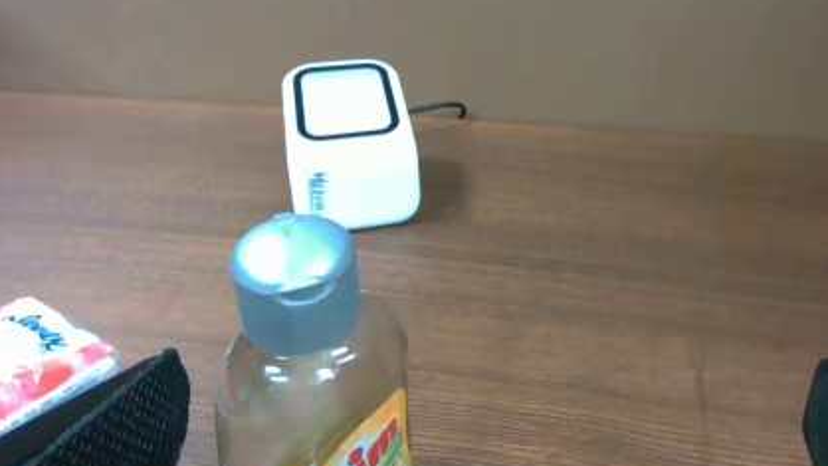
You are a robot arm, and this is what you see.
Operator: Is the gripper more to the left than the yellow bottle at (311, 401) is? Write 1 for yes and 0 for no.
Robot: 0
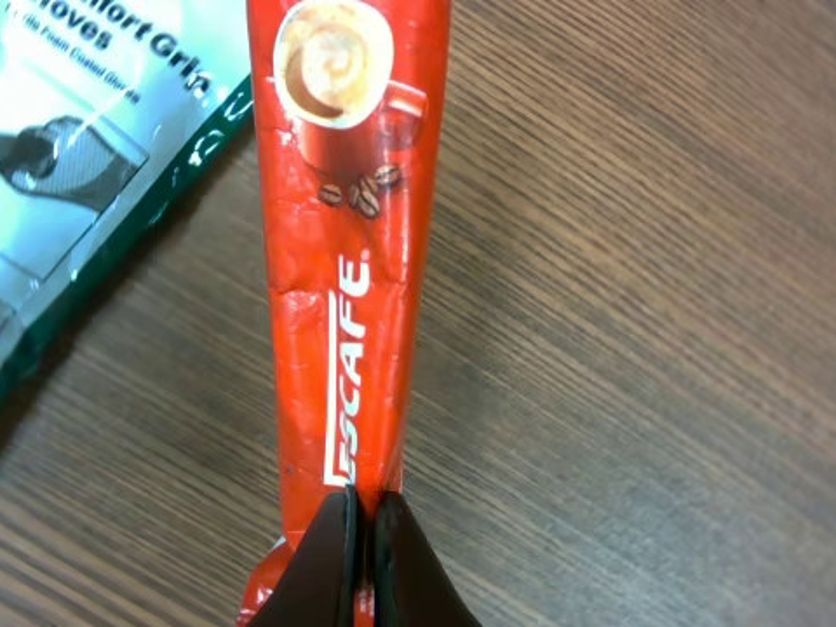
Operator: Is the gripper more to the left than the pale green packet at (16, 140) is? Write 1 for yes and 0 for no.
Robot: 0
